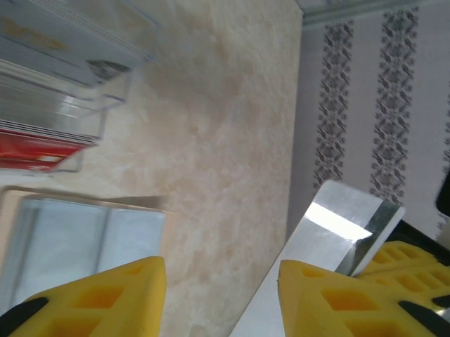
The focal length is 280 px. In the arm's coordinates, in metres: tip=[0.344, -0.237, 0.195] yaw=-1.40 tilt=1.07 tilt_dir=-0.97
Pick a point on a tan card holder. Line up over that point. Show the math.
Tan card holder: pixel (21, 196)
Where the gripper would land: left of the picture
Offset right in the picture ≈ 0.014 m
Offset up in the picture ≈ 0.006 m
Picture right, in the arm's axes = (cos(yaw), sin(yaw)) = (cos(-1.40), sin(-1.40)) = (0.170, -0.985)
Picture up, in the arm's axes = (-sin(yaw), cos(yaw)) = (0.985, 0.170)
Move = offset right · picture right + offset up · picture up = 0.014 · (0.170, -0.985) + 0.006 · (0.985, 0.170) = (0.008, -0.013) m
Target = tip + move = (0.344, -0.237) + (0.008, -0.013) = (0.352, -0.250) m
Length of the move = √(0.008² + (-0.013)²) = 0.015 m
Lined up already (within 0.02 m)? 0.015 < 0.02, so yes
